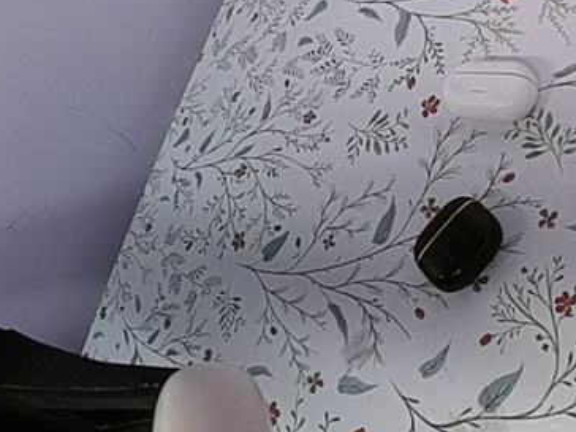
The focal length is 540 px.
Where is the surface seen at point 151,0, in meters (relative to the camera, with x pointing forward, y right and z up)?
(0.709, -0.187, 0.308)

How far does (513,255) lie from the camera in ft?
0.95

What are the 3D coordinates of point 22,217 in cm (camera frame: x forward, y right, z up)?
(63.7, -34.0, 0.0)

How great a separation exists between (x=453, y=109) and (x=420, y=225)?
79mm

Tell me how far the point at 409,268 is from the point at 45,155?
1.665ft

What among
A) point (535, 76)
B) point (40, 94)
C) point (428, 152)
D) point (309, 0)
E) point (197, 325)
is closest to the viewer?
point (535, 76)

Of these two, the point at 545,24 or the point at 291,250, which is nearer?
the point at 545,24

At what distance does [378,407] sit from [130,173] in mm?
523

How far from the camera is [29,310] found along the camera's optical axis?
25.75 inches

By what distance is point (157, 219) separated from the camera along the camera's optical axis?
611 millimetres

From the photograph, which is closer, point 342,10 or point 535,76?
point 535,76

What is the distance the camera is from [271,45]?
22.24 inches

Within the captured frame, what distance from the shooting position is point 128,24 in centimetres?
69.5

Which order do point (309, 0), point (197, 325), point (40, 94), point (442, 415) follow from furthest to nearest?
1. point (40, 94)
2. point (309, 0)
3. point (197, 325)
4. point (442, 415)

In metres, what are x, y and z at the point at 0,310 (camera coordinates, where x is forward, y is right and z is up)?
(0.630, -0.374, -0.124)

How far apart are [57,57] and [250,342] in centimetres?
46.4

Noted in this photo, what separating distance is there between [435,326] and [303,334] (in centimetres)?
11.0

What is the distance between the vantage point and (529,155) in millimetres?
305

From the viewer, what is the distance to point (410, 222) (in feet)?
1.16

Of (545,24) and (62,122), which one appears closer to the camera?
(545,24)

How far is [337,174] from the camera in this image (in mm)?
421

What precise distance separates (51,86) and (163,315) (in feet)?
1.13

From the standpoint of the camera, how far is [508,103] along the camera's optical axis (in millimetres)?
308
